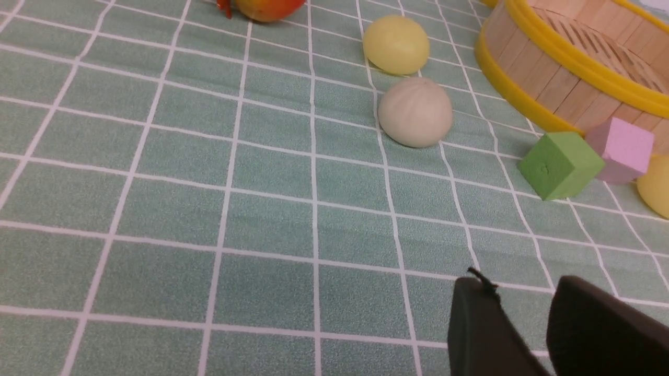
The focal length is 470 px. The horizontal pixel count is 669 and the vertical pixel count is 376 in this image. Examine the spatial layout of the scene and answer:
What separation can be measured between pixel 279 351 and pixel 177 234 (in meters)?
0.07

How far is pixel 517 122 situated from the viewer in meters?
0.39

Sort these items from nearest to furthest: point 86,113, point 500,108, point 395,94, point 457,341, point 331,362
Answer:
point 457,341
point 331,362
point 86,113
point 395,94
point 500,108

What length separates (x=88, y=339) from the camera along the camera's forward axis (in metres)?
0.18

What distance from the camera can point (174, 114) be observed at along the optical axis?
0.27m

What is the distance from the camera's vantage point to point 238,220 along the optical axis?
0.775 ft

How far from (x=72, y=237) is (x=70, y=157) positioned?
0.158 ft

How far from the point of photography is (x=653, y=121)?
0.37 meters

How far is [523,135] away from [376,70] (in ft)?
0.43

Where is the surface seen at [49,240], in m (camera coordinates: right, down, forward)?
(-0.121, 0.020, 0.199)

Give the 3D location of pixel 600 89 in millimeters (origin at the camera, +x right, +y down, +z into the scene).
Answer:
(202, -80, 364)

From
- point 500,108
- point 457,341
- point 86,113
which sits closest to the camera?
point 457,341

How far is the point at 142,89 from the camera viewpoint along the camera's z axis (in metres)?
0.28

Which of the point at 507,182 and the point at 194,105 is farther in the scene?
the point at 507,182

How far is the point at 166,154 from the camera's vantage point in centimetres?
25.1

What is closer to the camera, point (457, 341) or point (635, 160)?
point (457, 341)

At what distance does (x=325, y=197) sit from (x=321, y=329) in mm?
81

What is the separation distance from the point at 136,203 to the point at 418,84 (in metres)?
0.19

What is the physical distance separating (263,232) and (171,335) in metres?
0.07

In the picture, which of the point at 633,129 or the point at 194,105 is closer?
the point at 194,105

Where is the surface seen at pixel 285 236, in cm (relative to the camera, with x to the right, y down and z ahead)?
(-2.6, 2.2, 23.9)

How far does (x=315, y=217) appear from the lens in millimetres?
254

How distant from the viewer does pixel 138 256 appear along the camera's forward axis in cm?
20.6
